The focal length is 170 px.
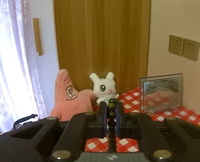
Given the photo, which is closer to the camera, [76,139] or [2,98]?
[76,139]

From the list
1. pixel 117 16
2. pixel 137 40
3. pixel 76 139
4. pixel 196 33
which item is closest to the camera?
pixel 76 139

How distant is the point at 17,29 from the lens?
4.200 ft

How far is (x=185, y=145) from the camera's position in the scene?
2.50 inches

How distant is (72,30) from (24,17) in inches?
34.05

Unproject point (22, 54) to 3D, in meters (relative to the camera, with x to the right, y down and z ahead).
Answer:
(-0.681, -0.213, 1.384)

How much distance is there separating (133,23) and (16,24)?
1.001 metres

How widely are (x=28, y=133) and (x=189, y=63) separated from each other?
0.782 m

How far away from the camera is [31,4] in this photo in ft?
3.522

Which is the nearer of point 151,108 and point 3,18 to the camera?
point 151,108

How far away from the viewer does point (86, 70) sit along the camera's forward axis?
763mm

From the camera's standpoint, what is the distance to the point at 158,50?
861mm

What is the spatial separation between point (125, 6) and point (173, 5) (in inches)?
9.01

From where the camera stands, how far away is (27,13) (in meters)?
1.255

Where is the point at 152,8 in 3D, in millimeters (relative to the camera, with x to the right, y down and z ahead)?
(272, -378, 811)

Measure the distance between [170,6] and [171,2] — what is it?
0.019 meters

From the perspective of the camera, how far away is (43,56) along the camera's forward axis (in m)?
0.960

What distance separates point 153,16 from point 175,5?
0.518 feet

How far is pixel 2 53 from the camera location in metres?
1.289

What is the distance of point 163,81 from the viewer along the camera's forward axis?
0.729 metres

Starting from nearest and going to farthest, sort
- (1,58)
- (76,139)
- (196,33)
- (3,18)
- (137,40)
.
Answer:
(76,139) < (196,33) < (137,40) < (3,18) < (1,58)

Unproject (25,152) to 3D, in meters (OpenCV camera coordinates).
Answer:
(-0.031, 0.030, 0.061)

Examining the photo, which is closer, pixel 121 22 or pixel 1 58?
pixel 121 22
